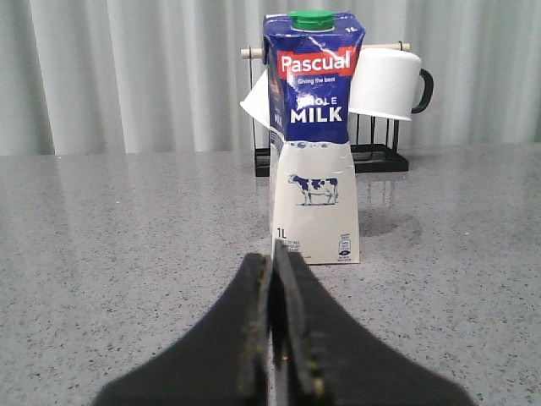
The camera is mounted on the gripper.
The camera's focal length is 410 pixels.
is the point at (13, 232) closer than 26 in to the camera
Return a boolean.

true

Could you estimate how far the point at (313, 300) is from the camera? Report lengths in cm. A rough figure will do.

9 cm

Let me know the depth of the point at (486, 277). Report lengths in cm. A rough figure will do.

33 cm

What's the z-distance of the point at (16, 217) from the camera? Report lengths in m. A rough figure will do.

0.49 m

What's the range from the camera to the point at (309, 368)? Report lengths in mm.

66 mm

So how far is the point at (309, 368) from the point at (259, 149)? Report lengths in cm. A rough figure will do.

67 cm

